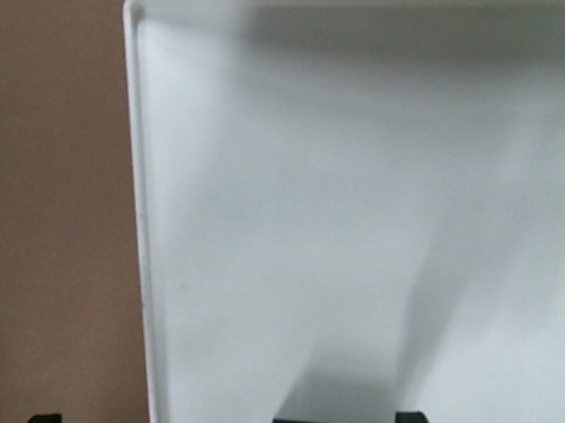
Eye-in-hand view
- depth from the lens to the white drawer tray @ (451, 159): 168 mm
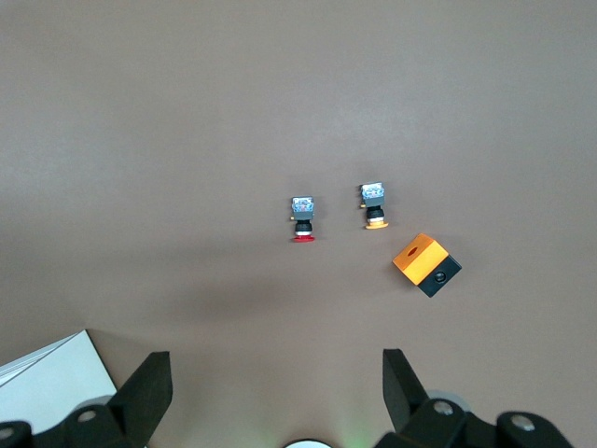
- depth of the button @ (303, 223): 610 mm
